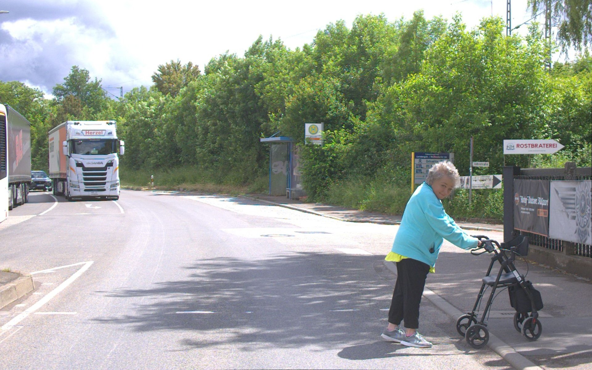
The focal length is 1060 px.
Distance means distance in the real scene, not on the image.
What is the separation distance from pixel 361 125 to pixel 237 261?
30.1 meters

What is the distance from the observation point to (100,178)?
5211cm

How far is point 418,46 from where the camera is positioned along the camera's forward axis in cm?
4046

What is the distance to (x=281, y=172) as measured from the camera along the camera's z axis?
5237 centimetres

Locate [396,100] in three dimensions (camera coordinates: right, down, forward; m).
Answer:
(4.05, -3.17, 41.88)

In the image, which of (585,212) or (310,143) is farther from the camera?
(310,143)

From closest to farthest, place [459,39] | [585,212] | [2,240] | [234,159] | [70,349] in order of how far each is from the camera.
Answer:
[70,349] < [585,212] < [2,240] < [459,39] < [234,159]

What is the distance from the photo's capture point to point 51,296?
12.2 meters

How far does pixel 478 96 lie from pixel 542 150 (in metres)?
3.56

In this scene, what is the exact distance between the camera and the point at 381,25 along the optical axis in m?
49.4

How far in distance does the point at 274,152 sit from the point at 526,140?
90.3 feet

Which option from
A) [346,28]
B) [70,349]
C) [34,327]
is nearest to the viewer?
[70,349]

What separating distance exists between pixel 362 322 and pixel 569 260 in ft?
16.4

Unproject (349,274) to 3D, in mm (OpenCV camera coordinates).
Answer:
(775, 1292, 14698)

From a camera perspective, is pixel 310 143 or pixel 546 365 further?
pixel 310 143

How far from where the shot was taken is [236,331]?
9.71 meters

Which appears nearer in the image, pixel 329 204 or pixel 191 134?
pixel 329 204

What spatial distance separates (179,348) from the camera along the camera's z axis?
28.7 feet

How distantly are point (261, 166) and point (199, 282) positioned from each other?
156 ft

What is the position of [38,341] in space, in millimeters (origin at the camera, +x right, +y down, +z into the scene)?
(-2200, 1374, 9100)

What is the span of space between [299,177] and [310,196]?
5579mm

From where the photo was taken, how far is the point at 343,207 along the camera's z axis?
40005 millimetres

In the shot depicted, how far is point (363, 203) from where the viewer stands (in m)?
40.6
